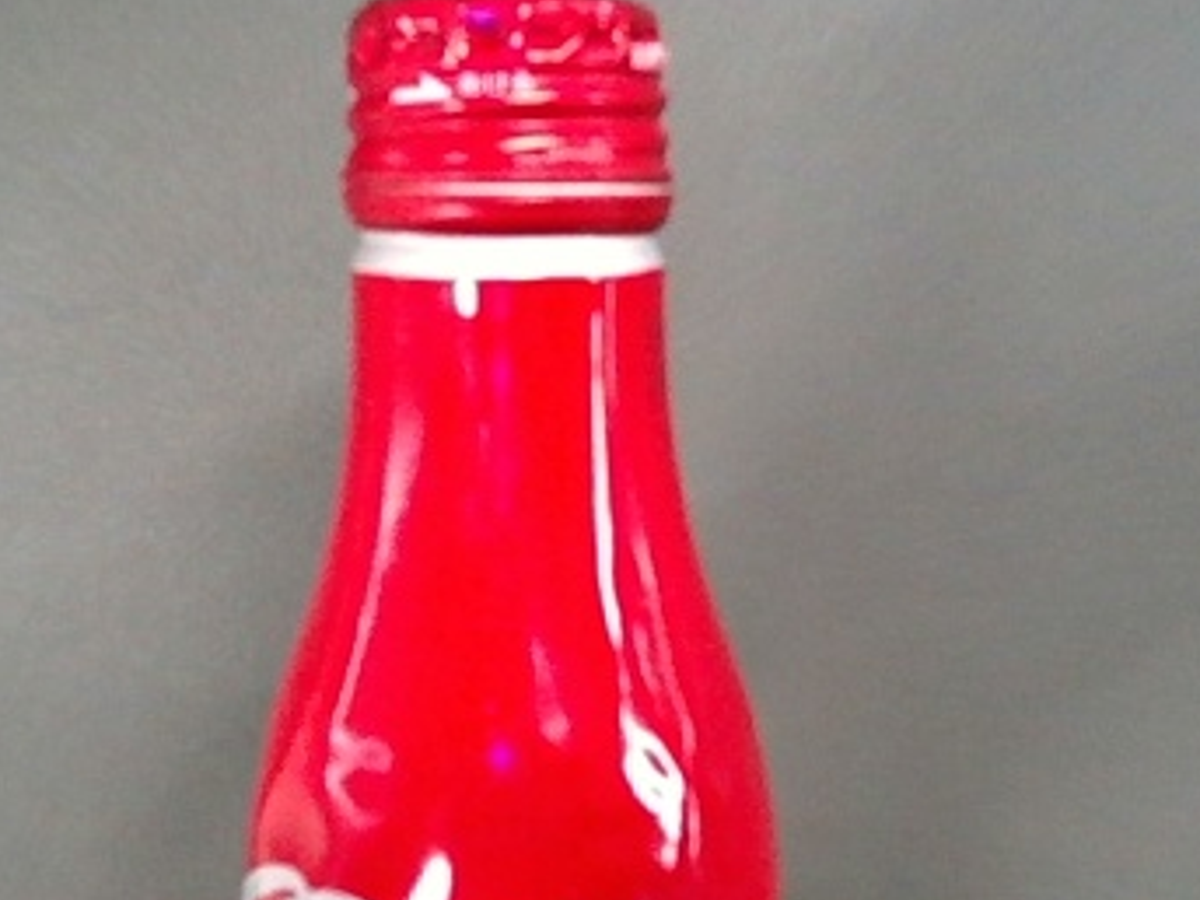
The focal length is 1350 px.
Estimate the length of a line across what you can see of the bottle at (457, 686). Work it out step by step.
Real span ≈ 4.0 cm
Edge pixels: (285, 686), (743, 686)
Span in pixels = 743 − 285 = 458 px
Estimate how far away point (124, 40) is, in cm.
22.1
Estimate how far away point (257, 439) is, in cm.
23.6
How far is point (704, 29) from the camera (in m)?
0.23
